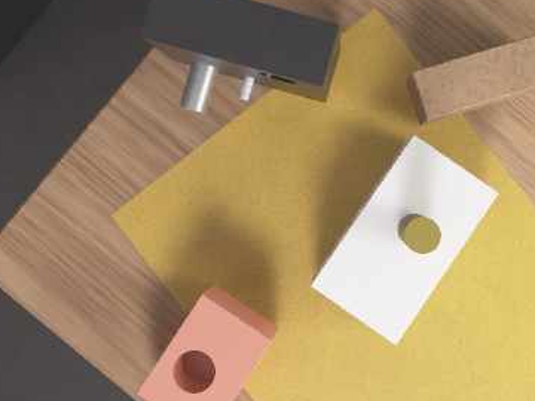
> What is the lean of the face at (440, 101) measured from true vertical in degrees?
Roughly 90°.
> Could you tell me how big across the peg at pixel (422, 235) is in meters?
Roughly 0.02 meters.
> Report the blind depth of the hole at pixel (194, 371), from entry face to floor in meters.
Roughly 0.03 meters.
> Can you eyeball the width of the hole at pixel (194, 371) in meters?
Roughly 0.03 meters.
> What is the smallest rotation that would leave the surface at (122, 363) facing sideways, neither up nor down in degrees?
Roughly 90°.
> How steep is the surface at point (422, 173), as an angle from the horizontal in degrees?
Roughly 0°.
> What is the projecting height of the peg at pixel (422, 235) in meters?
Roughly 0.07 meters.
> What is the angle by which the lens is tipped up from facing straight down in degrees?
Roughly 5°.
